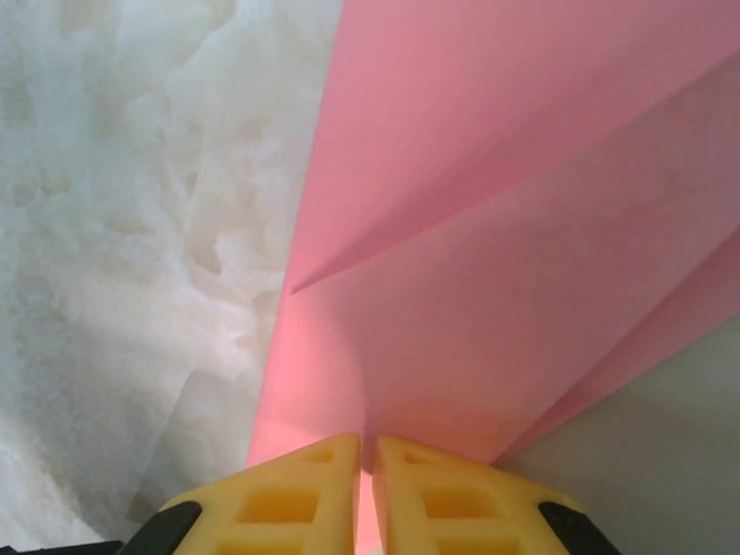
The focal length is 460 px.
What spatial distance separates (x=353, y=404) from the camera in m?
0.10

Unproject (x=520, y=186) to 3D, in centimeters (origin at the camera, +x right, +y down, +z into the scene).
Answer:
(2.3, -1.5, 7.0)

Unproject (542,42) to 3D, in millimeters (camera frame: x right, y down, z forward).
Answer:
(25, -34, 64)

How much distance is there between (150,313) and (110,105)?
0.06 metres

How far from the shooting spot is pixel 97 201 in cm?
13.2

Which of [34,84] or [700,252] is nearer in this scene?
[700,252]

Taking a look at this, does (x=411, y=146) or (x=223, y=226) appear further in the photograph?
(x=223, y=226)

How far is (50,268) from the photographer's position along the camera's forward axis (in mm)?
155

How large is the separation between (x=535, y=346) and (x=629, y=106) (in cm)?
3.7

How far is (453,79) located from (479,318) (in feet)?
0.13

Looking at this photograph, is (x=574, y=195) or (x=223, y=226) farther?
(x=223, y=226)

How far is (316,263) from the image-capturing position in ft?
0.31

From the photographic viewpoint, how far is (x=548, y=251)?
0.07 m

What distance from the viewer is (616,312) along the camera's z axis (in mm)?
66

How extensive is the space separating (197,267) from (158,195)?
2.2cm

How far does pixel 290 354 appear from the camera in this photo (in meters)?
0.10

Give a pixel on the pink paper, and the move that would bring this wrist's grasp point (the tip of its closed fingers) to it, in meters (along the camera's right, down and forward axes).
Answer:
(520, 231), offset (0.023, -0.043, -0.022)

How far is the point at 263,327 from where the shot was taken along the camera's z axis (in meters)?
0.10
